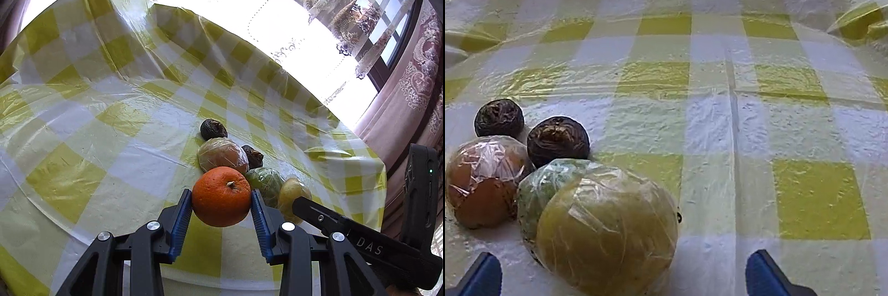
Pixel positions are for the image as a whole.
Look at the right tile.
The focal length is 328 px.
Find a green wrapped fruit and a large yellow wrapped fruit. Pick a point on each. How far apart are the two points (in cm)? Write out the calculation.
Green wrapped fruit: pixel (547, 184), depth ≈ 15.5 cm
Large yellow wrapped fruit: pixel (608, 238), depth ≈ 12.1 cm
Difference in the image plane ≈ 3.6 cm
Depth difference = 15.5 − 12.1 = 3.4 cm
Distance = √(difference in the image plane² + depth difference²) = √(3.6² + 3.4²) = 5.0 cm
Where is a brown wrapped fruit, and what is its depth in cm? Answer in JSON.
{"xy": [486, 182], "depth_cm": 17.2}
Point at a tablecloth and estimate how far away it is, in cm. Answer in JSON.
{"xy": [812, 190], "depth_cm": 16.6}
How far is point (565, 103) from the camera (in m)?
0.25
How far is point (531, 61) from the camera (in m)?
0.32
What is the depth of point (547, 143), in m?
0.19
